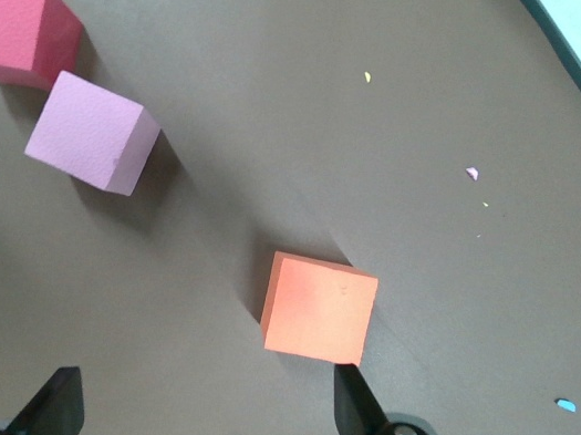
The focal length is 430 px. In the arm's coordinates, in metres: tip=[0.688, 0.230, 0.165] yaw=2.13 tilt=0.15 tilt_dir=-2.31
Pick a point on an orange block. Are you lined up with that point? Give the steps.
Orange block: pixel (319, 300)
Spot straight below the gripper: (230, 296)
Gap right in the picture ≈ 0.060 m
Gap up in the picture ≈ 0.006 m
Picture right, in the arm's axes = (cos(yaw), sin(yaw)) = (cos(2.13), sin(2.13)) = (-0.531, 0.848)
Picture up, in the arm's axes = (-sin(yaw), cos(yaw)) = (-0.848, -0.531)
Move = gap right * picture right + gap up * picture up = 0.060 * (-0.531, 0.848) + 0.006 * (-0.848, -0.531) = (-0.037, 0.048) m
New position = tip + move = (0.688, 0.230) + (-0.037, 0.048) = (0.651, 0.278) m
Length of the move = sqrt((-0.037)^2 + 0.048^2) = 0.061 m
Lined up (within 0.02 m)? 0.061 >= 0.02, so no
